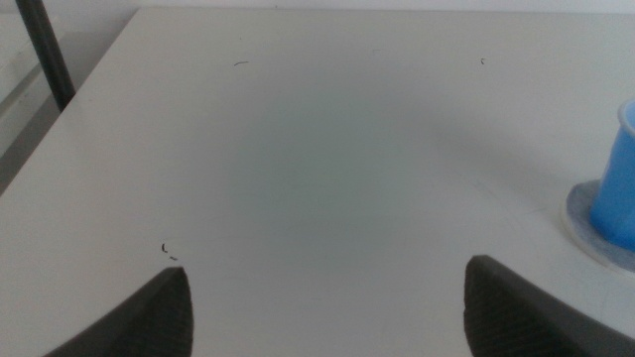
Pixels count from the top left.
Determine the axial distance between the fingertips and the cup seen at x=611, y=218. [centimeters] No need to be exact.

About 15 cm.

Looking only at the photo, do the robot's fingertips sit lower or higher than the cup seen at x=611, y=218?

Lower.

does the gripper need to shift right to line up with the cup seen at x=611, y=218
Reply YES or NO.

YES.

